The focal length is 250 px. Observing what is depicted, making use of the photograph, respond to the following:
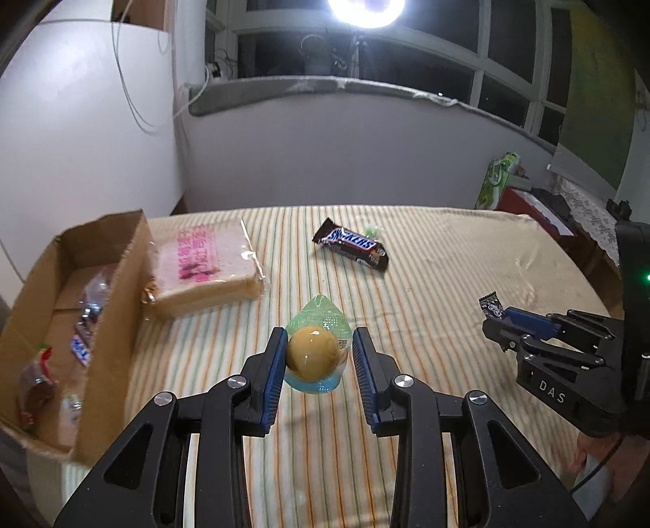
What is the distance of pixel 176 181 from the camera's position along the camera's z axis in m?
0.606

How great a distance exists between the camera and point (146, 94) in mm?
350

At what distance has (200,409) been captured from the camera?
0.213 feet

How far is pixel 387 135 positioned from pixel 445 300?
0.628 metres

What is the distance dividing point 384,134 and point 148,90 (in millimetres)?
664

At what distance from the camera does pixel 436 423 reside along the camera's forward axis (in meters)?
0.054

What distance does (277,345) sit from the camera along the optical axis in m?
0.102

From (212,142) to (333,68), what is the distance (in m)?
0.858

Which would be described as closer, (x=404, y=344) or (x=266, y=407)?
(x=266, y=407)

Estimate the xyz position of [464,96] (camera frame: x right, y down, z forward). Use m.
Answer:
(0.983, -1.179, 1.183)

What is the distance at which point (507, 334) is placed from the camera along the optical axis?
14.4 cm

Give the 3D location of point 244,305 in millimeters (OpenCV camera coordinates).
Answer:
(-67, 32, 216)

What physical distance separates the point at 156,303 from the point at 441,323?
25.5 cm

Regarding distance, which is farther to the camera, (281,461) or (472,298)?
(472,298)

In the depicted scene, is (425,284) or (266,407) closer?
(266,407)

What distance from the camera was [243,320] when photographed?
0.203 metres

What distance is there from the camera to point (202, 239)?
0.730 ft

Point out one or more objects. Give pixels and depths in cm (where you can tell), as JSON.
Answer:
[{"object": "jelly cup", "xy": [316, 351], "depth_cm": 10.5}, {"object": "box", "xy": [110, 325], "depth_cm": 13.0}, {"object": "small green candy", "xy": [372, 232]}]
